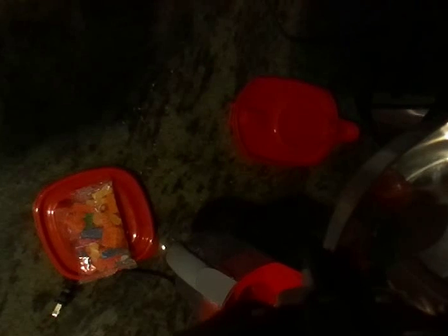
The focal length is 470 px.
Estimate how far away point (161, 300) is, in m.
0.77
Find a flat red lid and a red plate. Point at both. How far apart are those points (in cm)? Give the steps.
Flat red lid: at (285, 123), depth: about 76.0 cm
Red plate: at (141, 220), depth: about 70.9 cm
Gap across the image: about 27.2 cm
Depth gap = 76.0 - 70.9 = 5.1 cm
Distance = sqrt(gap across the image^2 + depth gap^2) = sqrt(27.2^2 + 5.1^2) = 27.7 cm
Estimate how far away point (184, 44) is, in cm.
69.0
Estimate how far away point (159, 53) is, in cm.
67.9
